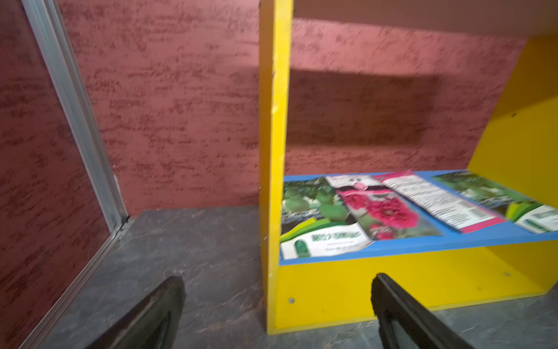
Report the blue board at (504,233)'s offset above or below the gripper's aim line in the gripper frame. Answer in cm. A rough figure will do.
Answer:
down 11
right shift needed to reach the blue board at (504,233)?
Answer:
Yes
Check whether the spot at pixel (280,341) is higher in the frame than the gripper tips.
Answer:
No
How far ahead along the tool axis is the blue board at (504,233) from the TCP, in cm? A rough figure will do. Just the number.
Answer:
15
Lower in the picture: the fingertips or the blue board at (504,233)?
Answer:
The fingertips
